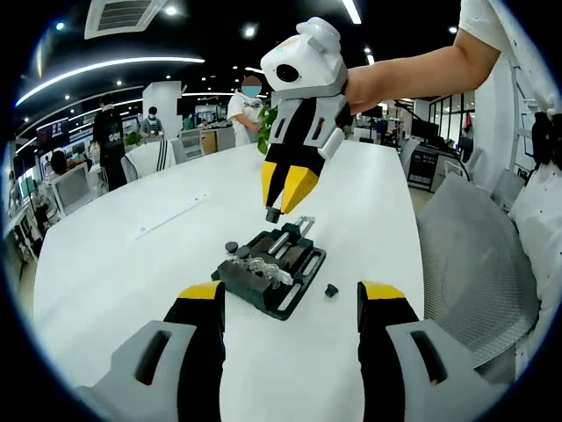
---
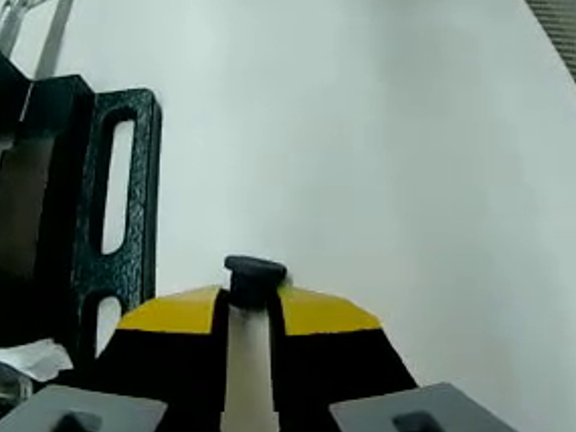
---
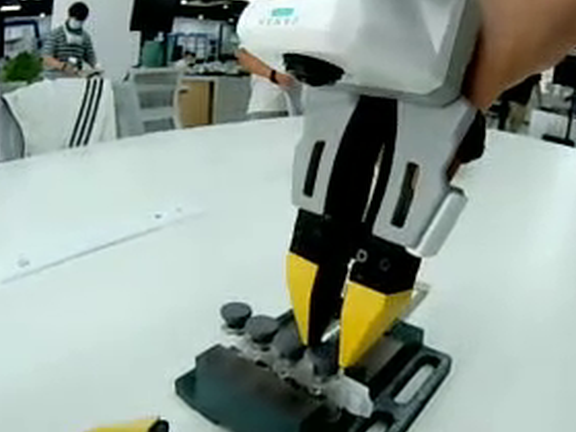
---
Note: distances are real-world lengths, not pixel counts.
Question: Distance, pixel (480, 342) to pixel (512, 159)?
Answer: 0.933 m.

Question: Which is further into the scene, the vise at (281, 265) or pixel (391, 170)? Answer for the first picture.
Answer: Pixel (391, 170).

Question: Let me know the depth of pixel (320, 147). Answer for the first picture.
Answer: 0.168 m.

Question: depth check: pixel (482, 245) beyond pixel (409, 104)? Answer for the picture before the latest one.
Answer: No.

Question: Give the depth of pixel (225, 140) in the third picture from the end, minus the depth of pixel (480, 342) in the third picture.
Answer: 4.671 m.

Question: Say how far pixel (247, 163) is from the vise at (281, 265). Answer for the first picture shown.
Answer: 0.755 m.

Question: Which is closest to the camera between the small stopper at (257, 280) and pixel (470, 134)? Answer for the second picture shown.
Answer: The small stopper at (257, 280).

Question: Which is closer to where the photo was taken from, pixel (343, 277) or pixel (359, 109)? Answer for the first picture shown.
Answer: Pixel (359, 109).

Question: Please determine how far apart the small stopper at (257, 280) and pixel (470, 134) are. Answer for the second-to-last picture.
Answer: 0.096 m.

